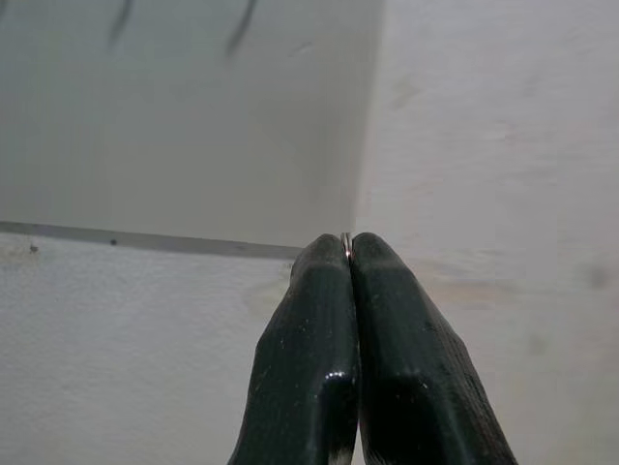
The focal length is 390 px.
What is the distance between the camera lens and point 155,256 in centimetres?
26.0

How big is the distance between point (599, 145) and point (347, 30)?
0.570ft

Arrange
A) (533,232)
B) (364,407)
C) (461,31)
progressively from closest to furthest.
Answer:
(364,407) → (461,31) → (533,232)

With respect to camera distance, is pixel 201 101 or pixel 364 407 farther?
pixel 201 101

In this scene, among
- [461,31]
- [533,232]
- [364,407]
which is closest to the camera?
[364,407]

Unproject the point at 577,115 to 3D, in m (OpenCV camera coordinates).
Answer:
(0.165, -0.070, 0.241)

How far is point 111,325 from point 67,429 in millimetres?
106

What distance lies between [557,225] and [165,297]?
0.886 feet

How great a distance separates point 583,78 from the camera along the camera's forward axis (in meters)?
0.234

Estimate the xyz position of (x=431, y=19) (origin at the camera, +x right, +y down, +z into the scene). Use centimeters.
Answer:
(6.8, -11.7, 22.0)

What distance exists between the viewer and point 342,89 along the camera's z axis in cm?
22.6

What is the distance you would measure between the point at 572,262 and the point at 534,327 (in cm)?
5.4

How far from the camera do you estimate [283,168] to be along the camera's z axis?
0.239 m

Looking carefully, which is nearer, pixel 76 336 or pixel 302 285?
pixel 302 285

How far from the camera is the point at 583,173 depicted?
253 millimetres

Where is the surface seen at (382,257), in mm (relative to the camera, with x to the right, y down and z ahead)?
(15, 6, 81)

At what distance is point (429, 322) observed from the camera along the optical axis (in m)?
0.065

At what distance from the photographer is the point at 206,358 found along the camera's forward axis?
288mm

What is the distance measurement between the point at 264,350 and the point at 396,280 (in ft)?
0.087

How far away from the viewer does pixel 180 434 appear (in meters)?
0.311

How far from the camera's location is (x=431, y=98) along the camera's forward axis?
234 mm

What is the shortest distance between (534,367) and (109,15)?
0.364 meters

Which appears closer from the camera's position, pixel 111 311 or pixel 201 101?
pixel 201 101
